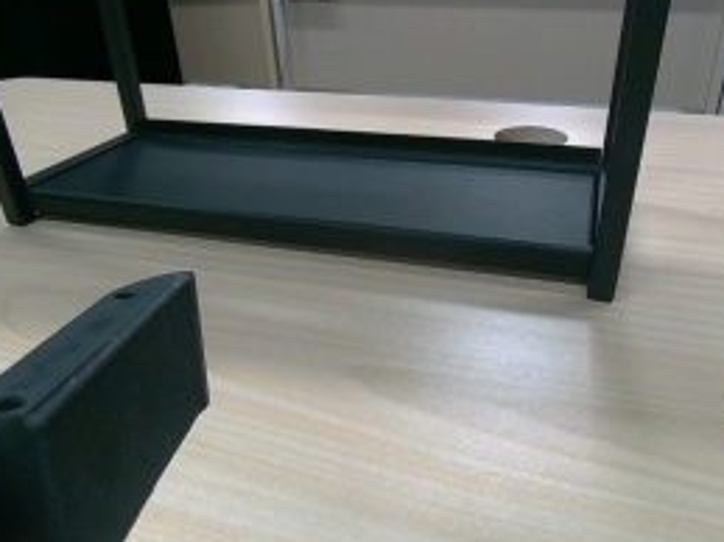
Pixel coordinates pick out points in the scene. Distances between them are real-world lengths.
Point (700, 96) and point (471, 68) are 0.6 metres apart.
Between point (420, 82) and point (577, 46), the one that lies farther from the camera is point (420, 82).
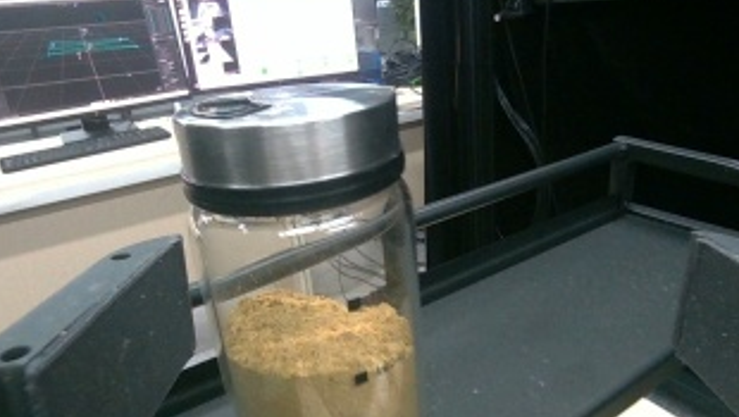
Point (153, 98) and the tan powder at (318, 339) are 1.8 metres apart.
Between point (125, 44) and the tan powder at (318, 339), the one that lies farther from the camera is point (125, 44).
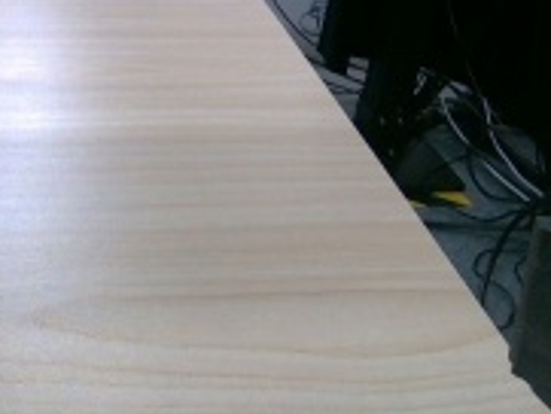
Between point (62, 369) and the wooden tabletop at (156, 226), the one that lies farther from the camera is the wooden tabletop at (156, 226).
